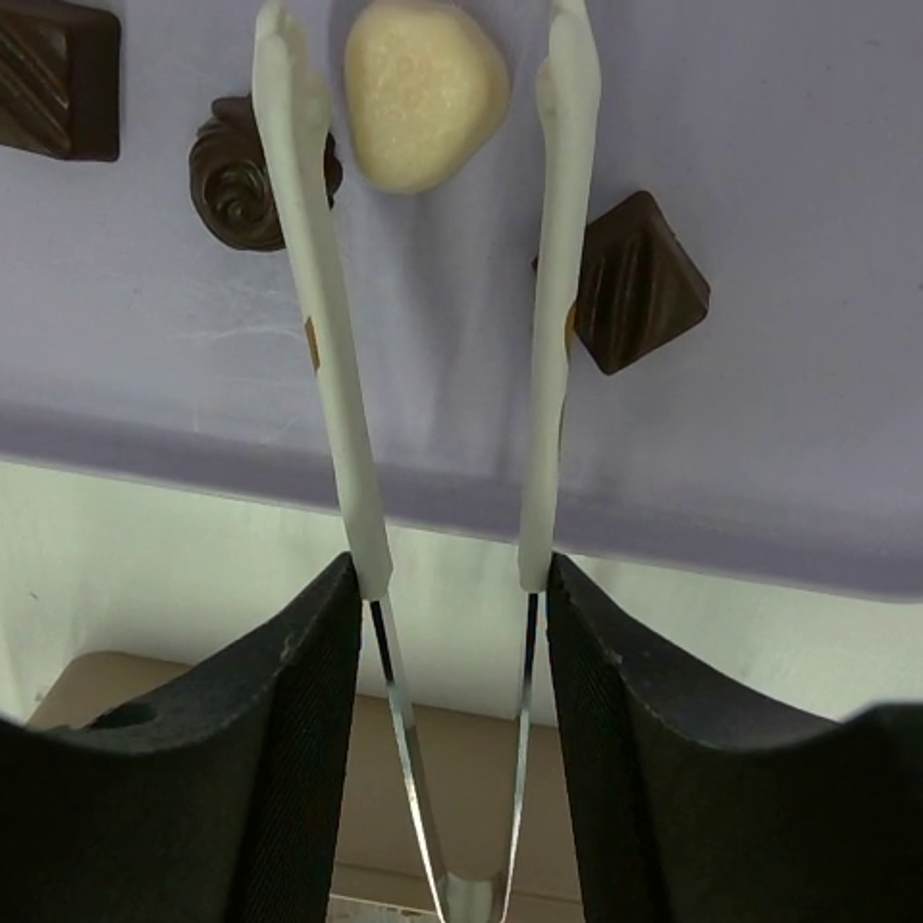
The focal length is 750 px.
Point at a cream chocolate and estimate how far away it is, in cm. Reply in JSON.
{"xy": [424, 70], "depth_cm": 12.3}
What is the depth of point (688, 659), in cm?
9.3
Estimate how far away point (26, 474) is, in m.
0.195
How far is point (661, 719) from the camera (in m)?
0.069
